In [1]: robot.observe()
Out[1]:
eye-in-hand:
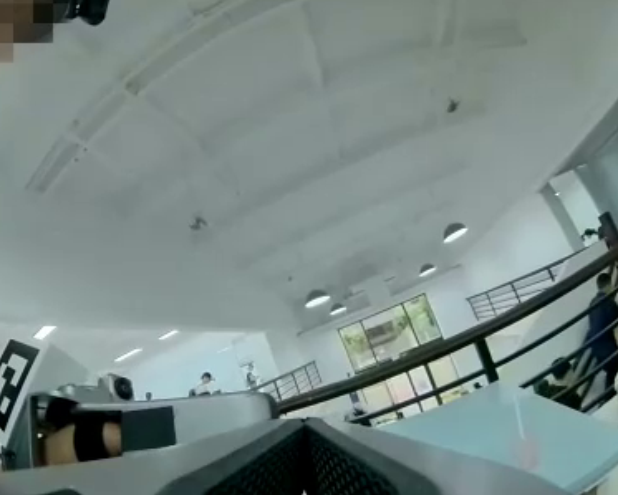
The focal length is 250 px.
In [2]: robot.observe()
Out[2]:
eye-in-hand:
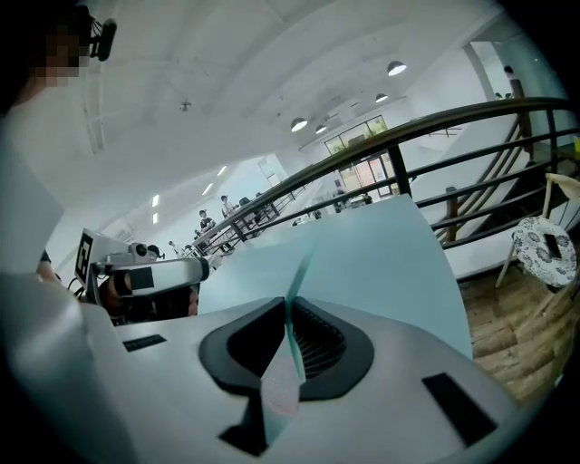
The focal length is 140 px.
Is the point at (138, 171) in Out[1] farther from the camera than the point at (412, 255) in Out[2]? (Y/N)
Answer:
Y
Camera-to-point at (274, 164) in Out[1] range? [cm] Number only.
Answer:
345
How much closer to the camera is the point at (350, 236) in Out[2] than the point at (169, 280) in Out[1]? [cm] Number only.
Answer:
302
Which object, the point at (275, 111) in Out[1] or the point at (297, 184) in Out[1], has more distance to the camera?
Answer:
point at (297, 184) in Out[1]
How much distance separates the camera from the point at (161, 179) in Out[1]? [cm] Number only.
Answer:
279
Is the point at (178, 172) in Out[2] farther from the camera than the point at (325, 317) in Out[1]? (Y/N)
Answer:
N
